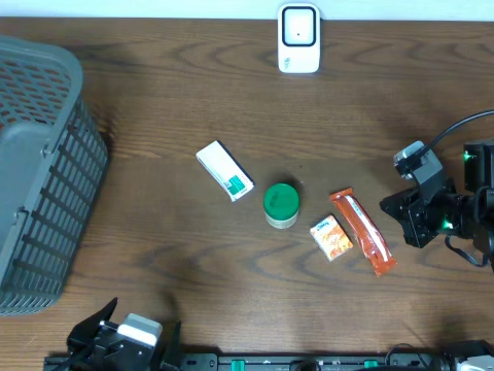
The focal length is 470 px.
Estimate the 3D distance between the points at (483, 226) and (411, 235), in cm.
14.2
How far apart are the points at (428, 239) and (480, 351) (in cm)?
19.2
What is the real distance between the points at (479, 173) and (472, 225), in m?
0.063
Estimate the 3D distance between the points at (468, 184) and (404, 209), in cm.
8.9
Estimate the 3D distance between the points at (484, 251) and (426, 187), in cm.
16.3
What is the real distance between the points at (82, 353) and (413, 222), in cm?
43.2
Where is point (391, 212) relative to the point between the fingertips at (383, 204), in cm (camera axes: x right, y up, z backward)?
0.9, -1.2, 1.9
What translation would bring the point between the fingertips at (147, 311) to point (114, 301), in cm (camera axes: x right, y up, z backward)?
-3.5, 1.8, 1.9
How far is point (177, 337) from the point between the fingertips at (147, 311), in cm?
5.7
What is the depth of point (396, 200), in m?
0.686
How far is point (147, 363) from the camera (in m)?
0.687
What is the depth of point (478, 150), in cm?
55.9
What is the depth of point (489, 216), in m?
0.520
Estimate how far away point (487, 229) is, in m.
0.507
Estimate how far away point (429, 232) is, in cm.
65.3
